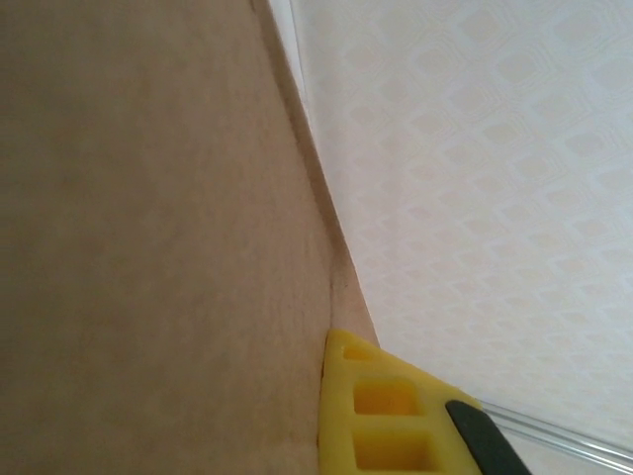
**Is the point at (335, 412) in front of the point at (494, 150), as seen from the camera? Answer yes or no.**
Yes.

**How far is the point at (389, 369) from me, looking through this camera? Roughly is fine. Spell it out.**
Seventy-four millimetres.

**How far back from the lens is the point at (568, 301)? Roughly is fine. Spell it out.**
Four hundred eighty-six millimetres.

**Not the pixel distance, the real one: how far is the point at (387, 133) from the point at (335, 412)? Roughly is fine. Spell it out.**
Four hundred one millimetres.

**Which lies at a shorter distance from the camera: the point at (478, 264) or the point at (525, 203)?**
The point at (525, 203).

